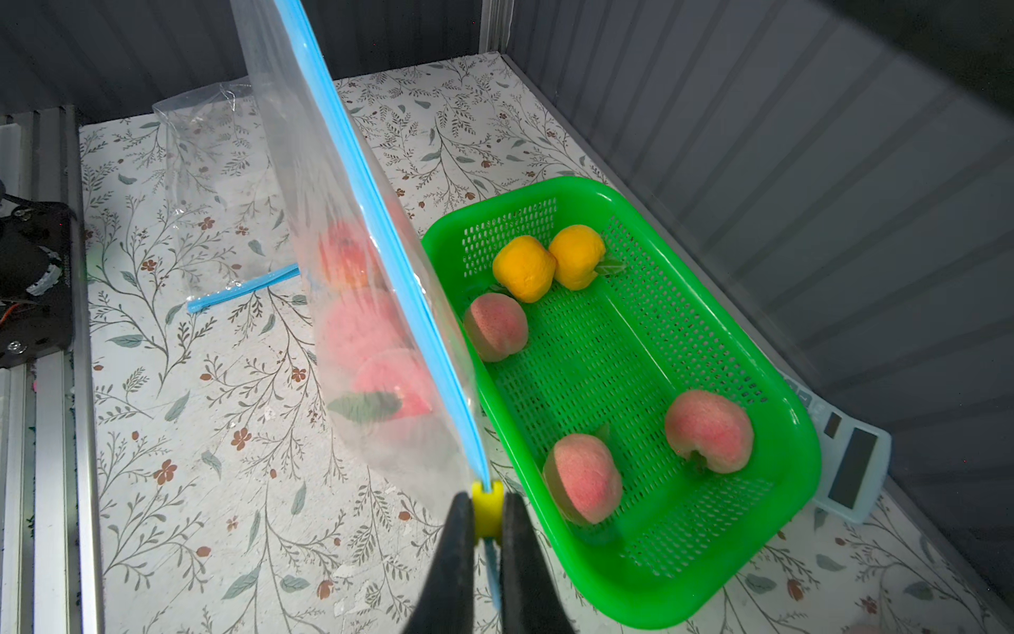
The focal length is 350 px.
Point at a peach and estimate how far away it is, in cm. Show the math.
Pixel: (709, 428)
Opposite edges: (700, 453), (724, 398)
Size in the image = √((724 - 700)² + (453 - 398)²) = 60 px
Real size ≈ 5.5 cm
Distance = focal length × real size / size in the image = 350 × 5.5 / 60 = 32.1 cm
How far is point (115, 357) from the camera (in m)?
0.374
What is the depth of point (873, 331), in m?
0.391
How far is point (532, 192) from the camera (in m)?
0.423
